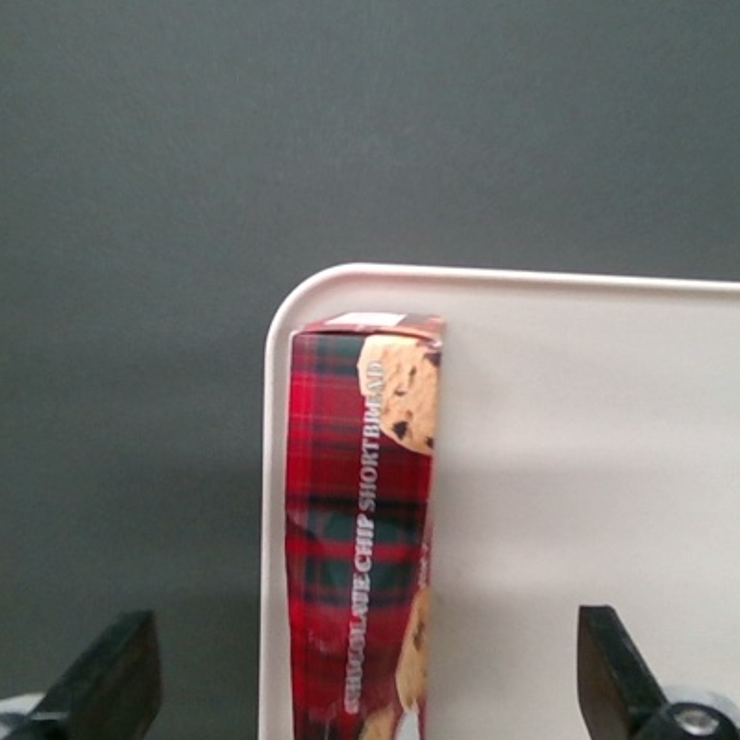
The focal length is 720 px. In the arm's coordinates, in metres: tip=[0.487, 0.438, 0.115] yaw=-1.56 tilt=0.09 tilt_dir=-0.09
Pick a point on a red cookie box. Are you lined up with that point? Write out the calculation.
Red cookie box: pixel (363, 555)
Spot straight below the gripper: (362, 611)
Offset right in the picture ≈ 0.001 m
Offset up in the picture ≈ 0.014 m
Picture right, in the arm's axes = (cos(yaw), sin(yaw)) = (cos(-1.56), sin(-1.56)) = (0.011, -1.000)
Picture up, in the arm's axes = (-sin(yaw), cos(yaw)) = (1.000, 0.011)
Move = offset right * picture right + offset up * picture up = 0.001 * (0.011, -1.000) + 0.014 * (1.000, 0.011) = (0.014, -0.001) m
New position = tip + move = (0.487, 0.438) + (0.014, -0.001) = (0.501, 0.437) m
Length of the move = sqrt(0.014^2 + (-0.001)^2) = 0.014 m
Lined up (within 0.02 m)? 0.014 < 0.02, so yes
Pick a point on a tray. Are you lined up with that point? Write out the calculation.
Tray: pixel (707, 485)
Spot straight below the gripper: (362, 611)
Offset right in the picture ≈ 0.116 m
Offset up in the picture ≈ 0.008 m
Picture right, in the arm's axes = (cos(yaw), sin(yaw)) = (cos(-1.56), sin(-1.56)) = (0.011, -1.000)
Picture up, in the arm's axes = (-sin(yaw), cos(yaw)) = (1.000, 0.011)
Move = offset right * picture right + offset up * picture up = 0.116 * (0.011, -1.000) + 0.008 * (1.000, 0.011) = (0.009, -0.116) m
New position = tip + move = (0.487, 0.438) + (0.009, -0.116) = (0.496, 0.322) m
Length of the move = sqrt(0.009^2 + (-0.116)^2) = 0.116 m
Lined up (within 0.02 m)? 0.116 >= 0.02, so no
